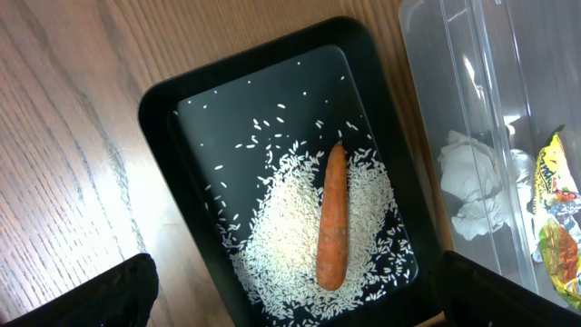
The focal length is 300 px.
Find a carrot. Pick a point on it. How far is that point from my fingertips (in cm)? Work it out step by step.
Where the fingertips would meet: at (289, 268), depth ≈ 9.5 cm
Carrot: at (333, 228), depth ≈ 25.6 cm
Forward = object depth − fingertip depth = 25.6 − 9.5 = 16.1 cm
Right of the fingertips ≈ 3.6 cm
Down from the fingertips ≈ 2.2 cm
Total distance = √(forward² + right² + down²) = √(16.1² + 3.6² + 2.2²) = 16.6 cm
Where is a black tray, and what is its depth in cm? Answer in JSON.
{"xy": [201, 108], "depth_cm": 25.3}
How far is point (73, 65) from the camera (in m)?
0.238
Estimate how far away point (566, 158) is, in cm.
27.4
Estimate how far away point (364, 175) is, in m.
0.280
